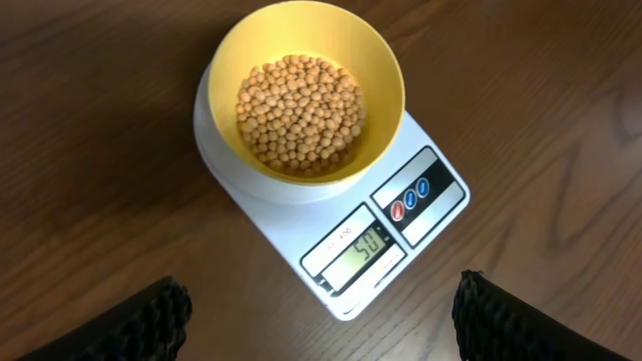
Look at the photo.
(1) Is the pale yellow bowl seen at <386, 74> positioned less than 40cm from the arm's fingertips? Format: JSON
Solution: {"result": true}
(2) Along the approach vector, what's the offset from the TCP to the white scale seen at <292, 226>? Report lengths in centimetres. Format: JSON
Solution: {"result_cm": 13.2}
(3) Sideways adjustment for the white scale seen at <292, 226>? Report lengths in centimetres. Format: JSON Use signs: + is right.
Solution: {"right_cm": -2.2}
